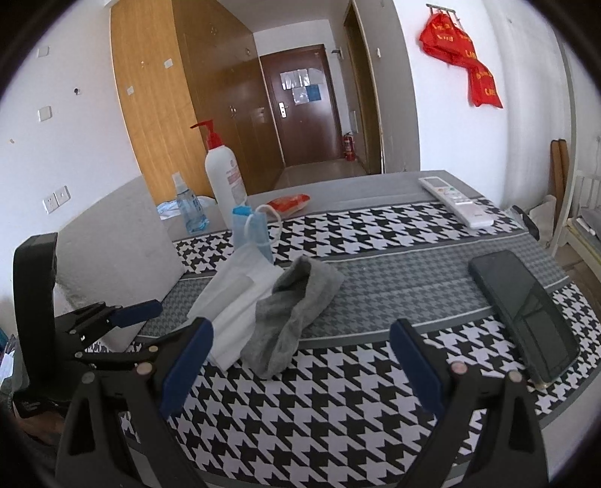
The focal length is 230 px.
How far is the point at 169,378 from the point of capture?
6.3 centimetres

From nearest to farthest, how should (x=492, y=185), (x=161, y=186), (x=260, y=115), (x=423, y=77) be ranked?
(x=423, y=77) → (x=492, y=185) → (x=161, y=186) → (x=260, y=115)

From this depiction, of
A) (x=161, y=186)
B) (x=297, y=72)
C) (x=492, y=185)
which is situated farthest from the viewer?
(x=297, y=72)

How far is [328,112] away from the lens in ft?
10.296

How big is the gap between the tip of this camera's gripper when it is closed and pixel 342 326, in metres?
0.078

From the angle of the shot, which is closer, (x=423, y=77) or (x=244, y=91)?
(x=423, y=77)

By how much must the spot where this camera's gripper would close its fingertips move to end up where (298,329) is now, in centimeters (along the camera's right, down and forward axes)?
(-0.3, 2.1, 4.2)

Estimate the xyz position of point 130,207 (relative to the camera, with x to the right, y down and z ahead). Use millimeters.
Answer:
(-207, -58, 219)

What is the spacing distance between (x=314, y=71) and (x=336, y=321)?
3864 mm

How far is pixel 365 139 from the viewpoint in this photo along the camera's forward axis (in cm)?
240.0

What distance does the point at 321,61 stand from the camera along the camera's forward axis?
8.585 feet

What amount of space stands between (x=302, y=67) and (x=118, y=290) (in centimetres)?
387.9

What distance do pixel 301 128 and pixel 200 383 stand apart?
3.825 m

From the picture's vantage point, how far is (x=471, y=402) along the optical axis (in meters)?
0.045

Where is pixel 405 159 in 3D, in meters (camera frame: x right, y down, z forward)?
(0.706, -0.651, 1.348)

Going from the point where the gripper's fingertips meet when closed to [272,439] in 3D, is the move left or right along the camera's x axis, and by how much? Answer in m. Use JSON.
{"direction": "left", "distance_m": 0.021}

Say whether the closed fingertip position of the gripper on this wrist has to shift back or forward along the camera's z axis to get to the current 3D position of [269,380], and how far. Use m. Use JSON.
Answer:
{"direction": "forward", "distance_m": 0.035}

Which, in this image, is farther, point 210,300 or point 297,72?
point 297,72

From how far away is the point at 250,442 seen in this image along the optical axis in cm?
12.1

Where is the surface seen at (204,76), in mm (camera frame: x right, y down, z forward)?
(-689, -1292, 1170)

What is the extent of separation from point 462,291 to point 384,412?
0.465 feet

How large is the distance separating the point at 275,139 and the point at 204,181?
2.379m

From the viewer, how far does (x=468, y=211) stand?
0.267 meters

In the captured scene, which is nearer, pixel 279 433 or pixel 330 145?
pixel 279 433

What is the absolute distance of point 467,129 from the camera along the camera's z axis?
0.936 metres

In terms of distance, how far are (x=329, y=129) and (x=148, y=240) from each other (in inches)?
146.45

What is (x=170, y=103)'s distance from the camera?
104.8cm
